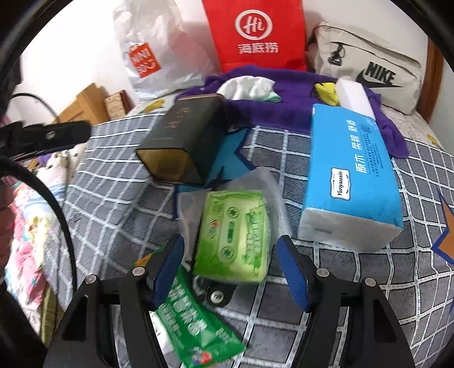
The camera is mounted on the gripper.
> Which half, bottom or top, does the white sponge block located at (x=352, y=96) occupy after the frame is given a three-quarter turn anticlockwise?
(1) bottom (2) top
1
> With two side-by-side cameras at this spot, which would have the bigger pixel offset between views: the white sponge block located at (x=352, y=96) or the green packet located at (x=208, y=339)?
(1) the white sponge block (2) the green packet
2
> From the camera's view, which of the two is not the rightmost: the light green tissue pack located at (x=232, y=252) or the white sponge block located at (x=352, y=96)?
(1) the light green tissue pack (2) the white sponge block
1
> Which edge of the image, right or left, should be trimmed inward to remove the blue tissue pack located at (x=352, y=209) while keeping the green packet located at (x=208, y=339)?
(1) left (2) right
2
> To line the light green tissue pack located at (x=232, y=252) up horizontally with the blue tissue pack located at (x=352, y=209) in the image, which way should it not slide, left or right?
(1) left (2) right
1
